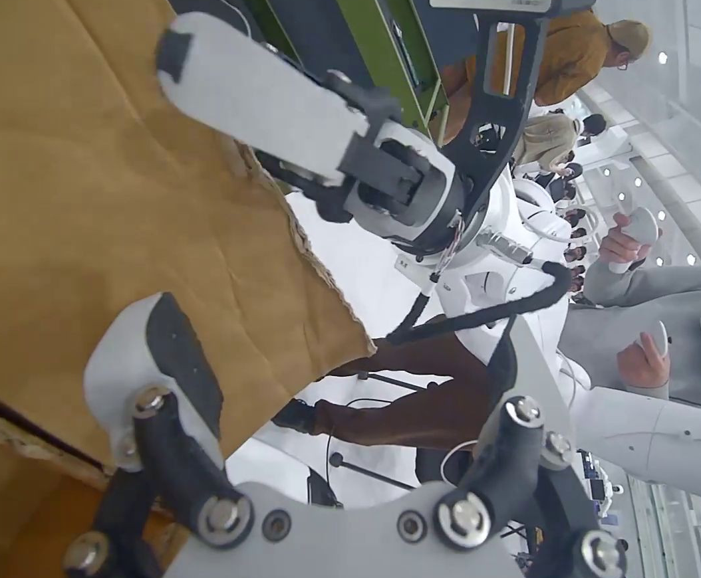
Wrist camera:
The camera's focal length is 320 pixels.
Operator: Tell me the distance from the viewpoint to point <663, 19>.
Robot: ~371.6 centimetres
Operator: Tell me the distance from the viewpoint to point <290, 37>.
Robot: ~85.2 centimetres
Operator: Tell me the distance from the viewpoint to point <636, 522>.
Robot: ~277.7 centimetres
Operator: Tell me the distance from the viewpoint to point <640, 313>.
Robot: ~68.9 centimetres
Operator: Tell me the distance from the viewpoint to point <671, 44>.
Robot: ~383.8 centimetres
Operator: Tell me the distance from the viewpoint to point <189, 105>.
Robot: ~8.8 centimetres
